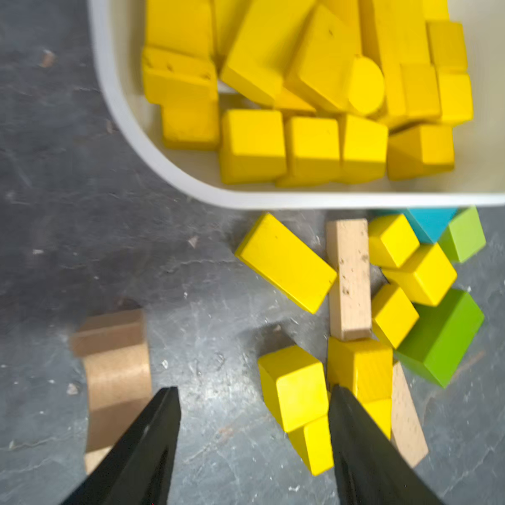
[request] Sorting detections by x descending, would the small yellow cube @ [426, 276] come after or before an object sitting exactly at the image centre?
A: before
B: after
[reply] A
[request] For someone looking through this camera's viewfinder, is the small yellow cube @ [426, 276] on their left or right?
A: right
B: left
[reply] A
